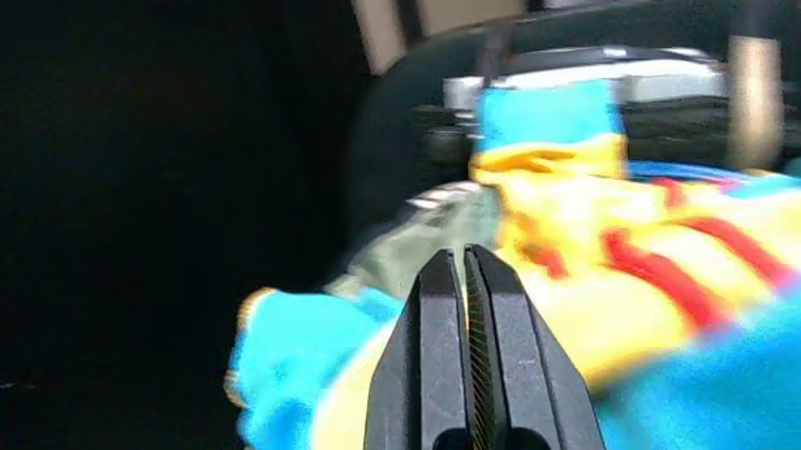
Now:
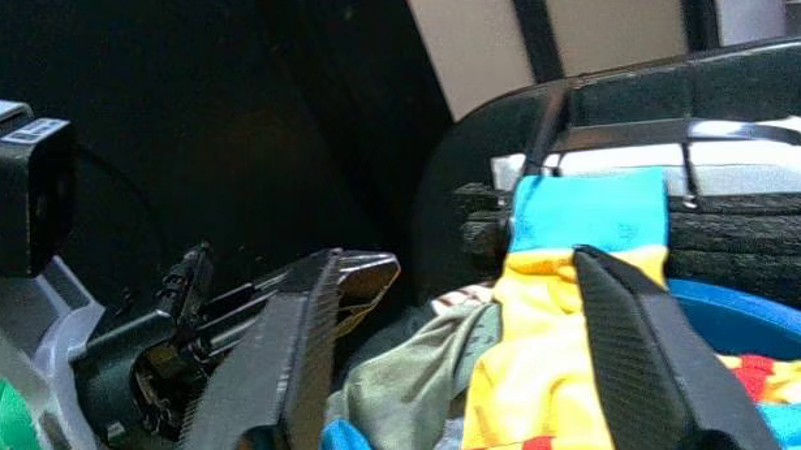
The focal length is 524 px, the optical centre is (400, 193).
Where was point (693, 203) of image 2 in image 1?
[626, 106]
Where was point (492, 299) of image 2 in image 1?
[483, 185]
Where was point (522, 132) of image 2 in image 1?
[463, 63]
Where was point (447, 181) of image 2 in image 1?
[385, 113]
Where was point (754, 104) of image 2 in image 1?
[656, 38]
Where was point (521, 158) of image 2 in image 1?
[476, 79]
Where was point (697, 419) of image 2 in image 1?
on the gripper
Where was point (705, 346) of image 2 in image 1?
on the gripper
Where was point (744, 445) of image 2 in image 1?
on the gripper
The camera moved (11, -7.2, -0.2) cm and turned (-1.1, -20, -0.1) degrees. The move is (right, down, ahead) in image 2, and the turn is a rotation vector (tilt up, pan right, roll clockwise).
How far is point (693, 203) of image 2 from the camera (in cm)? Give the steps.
Same point in image 1: (626, 106)
Lens distortion: small
Corrected for the turn = (626, 106) rotated by (1.1, 20, 0.1) degrees = (896, 72)
Parallax in x = 896 - 693 = 203 px
Pixels from centre = 896 - 400 = 496 px
Depth = (focal length × move right - pixels from centre × move ahead) / parallax = (524 × 11 - 496 × (-0.2)) / 203 = (5764 - (-99.2)) / 203 = 5863.2 / 203 = 28.9 cm
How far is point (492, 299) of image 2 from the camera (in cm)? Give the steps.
Same point in image 1: (483, 185)
Lens distortion: small
Corrected for the turn = (483, 185) rotated by (1.1, 20, 0.1) degrees = (691, 173)
Parallax in x = 691 - 492 = 199 px
Pixels from centre = 691 - 400 = 291 px
Depth = (focal length × move right - pixels from centre × move ahead) / parallax = (524 × 11 - 291 × (-0.2)) / 199 = (5764 - (-58.2)) / 199 = 5822.2 / 199 = 29.3 cm
